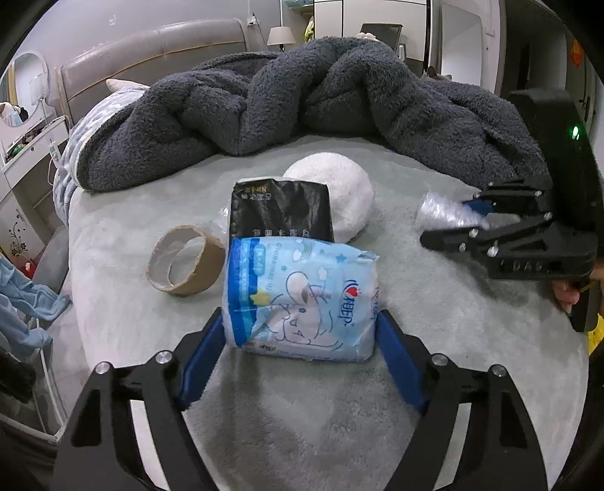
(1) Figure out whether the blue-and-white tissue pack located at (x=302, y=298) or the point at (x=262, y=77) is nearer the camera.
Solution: The blue-and-white tissue pack located at (x=302, y=298).
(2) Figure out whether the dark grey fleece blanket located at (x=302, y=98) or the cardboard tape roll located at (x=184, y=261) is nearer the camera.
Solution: The cardboard tape roll.
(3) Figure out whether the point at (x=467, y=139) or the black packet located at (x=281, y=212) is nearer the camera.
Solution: The black packet located at (x=281, y=212).
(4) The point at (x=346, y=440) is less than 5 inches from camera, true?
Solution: Yes.
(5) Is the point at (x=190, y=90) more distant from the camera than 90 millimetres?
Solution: Yes.
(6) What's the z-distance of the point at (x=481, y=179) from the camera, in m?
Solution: 0.208 metres.
